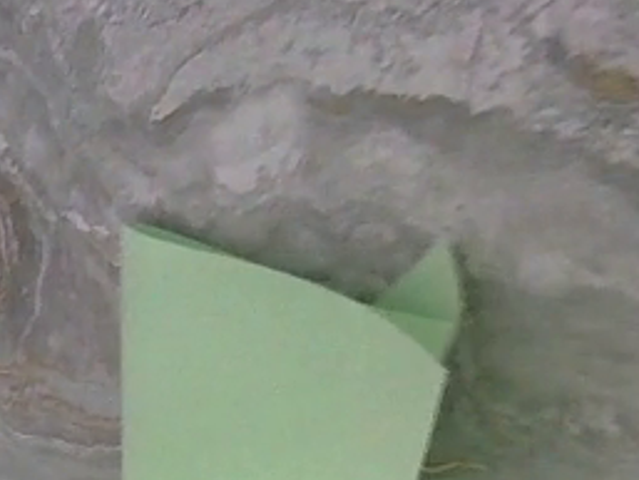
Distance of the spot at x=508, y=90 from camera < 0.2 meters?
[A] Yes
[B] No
[A] Yes
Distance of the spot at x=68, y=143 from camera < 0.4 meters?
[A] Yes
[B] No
[A] Yes
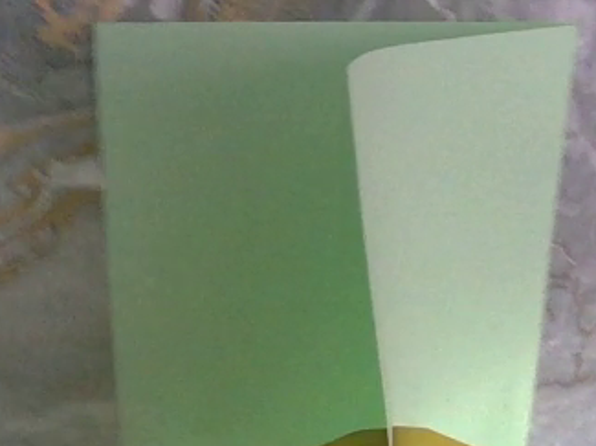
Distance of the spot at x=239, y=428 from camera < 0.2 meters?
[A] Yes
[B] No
[A] Yes
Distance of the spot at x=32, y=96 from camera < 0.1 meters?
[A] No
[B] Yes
[B] Yes
